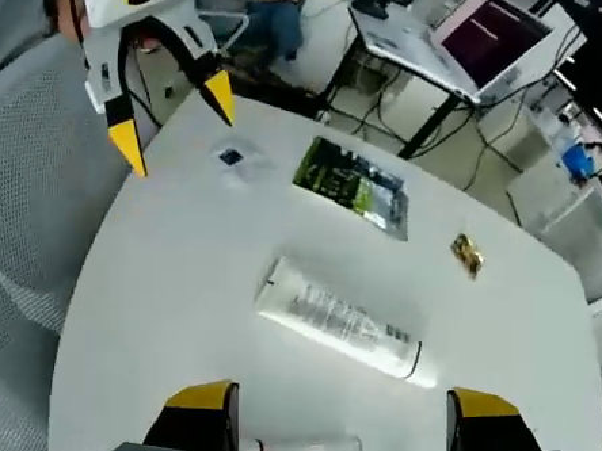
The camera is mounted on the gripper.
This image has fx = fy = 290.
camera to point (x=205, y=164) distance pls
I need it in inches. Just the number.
11.8
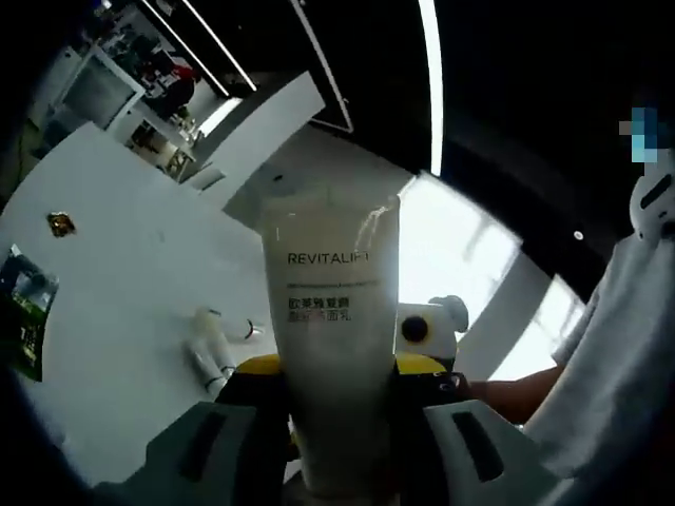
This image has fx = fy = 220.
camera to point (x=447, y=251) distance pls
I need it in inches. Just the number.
98.2
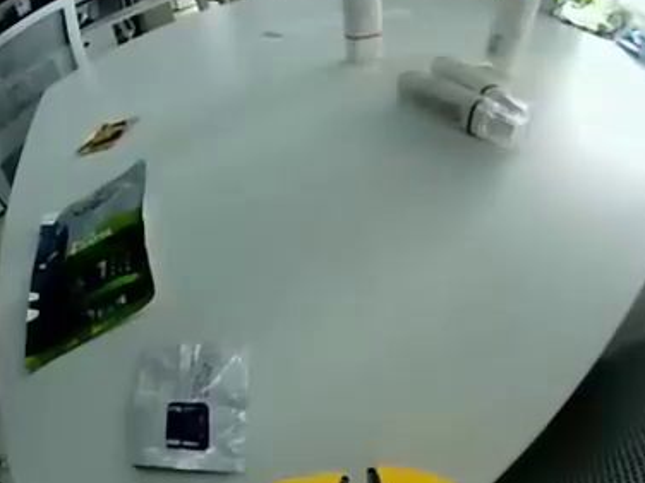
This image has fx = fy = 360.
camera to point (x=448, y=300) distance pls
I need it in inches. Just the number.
6.8
